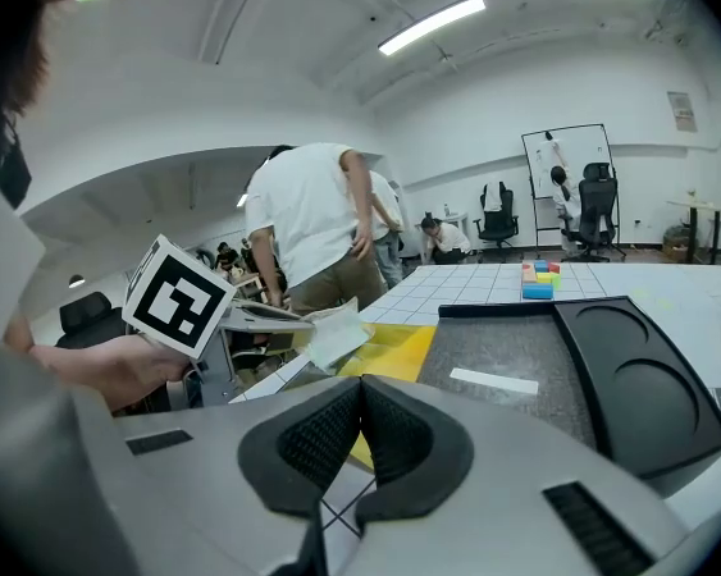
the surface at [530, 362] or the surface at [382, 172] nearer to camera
the surface at [530, 362]

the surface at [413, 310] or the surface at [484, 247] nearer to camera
the surface at [413, 310]

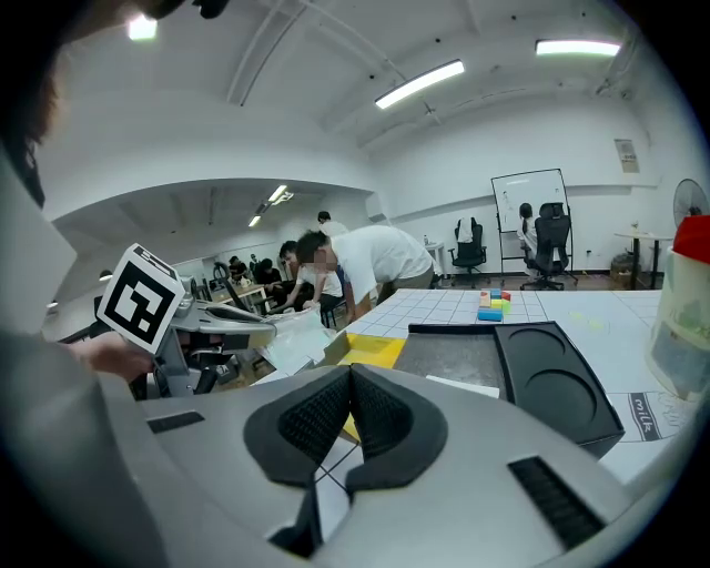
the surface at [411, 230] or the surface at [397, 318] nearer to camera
the surface at [397, 318]

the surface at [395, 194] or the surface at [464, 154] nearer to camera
the surface at [464, 154]

